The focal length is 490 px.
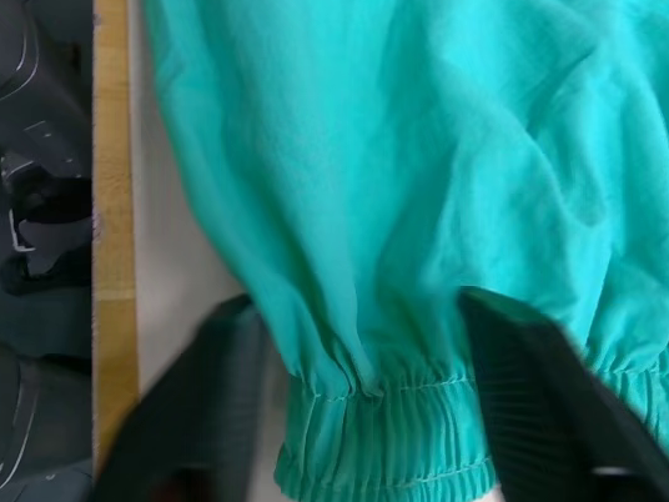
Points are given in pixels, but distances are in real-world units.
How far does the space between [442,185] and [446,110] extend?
18mm

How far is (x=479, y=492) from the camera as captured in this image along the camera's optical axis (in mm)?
97

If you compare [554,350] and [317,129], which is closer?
[554,350]

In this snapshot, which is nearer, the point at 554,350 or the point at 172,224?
the point at 554,350

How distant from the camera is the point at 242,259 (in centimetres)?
10.0

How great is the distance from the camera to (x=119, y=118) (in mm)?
112

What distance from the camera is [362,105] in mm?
113

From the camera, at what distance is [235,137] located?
0.101 m

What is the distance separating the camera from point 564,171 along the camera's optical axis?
11.6 centimetres

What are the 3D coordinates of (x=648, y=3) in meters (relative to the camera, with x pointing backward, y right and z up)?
(-0.142, 0.093, 0.074)

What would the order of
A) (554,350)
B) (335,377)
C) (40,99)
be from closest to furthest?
1. (554,350)
2. (335,377)
3. (40,99)

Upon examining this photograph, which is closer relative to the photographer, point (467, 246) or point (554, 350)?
point (554, 350)

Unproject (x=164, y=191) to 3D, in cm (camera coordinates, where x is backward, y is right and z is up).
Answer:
(-10.9, -3.8, 1.3)

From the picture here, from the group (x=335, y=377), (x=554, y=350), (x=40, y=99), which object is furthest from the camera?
(x=40, y=99)

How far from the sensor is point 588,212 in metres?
0.115

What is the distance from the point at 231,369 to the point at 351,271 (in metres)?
0.035

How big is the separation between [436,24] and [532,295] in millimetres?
69

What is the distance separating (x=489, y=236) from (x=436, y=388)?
35 mm

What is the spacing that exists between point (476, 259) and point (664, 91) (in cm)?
8.0

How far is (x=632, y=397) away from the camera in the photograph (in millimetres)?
109

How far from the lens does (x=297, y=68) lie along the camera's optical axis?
0.099 meters

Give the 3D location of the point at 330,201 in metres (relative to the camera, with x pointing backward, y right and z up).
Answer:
(-0.100, -0.001, 0.010)
